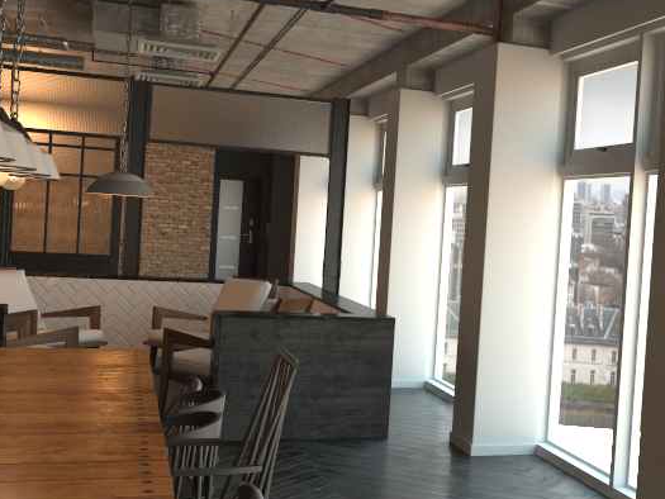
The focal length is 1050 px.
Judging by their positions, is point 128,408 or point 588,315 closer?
point 128,408

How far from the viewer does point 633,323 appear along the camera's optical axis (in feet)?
18.6

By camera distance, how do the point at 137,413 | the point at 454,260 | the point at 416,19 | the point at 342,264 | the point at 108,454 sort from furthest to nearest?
1. the point at 342,264
2. the point at 454,260
3. the point at 416,19
4. the point at 137,413
5. the point at 108,454

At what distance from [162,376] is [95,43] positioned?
11.3 ft

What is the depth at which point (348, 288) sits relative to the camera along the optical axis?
1231cm

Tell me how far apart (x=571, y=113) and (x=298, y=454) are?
9.15 feet

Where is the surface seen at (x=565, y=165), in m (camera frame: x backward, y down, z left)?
(-6.86, -0.56, -1.54)

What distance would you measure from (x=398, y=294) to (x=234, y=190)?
937 centimetres

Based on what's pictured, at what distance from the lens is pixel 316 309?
9009 mm

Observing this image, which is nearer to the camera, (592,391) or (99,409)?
(99,409)

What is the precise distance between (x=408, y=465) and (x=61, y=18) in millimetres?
5719

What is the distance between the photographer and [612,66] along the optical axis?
6.24 metres

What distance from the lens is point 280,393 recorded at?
11.6 ft

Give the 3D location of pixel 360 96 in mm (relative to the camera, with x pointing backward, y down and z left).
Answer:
(-12163, -1724, -345)

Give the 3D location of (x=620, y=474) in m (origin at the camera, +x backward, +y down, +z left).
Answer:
(-5.70, 1.26, -1.60)

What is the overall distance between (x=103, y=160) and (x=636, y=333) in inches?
303

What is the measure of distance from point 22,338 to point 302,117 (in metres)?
4.63

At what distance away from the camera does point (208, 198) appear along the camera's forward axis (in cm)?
1597

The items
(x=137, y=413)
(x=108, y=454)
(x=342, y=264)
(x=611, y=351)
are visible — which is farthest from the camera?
(x=342, y=264)

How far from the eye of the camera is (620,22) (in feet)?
18.9

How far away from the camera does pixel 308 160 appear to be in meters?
15.0

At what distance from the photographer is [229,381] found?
7.11 m

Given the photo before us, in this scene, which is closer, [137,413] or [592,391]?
[137,413]
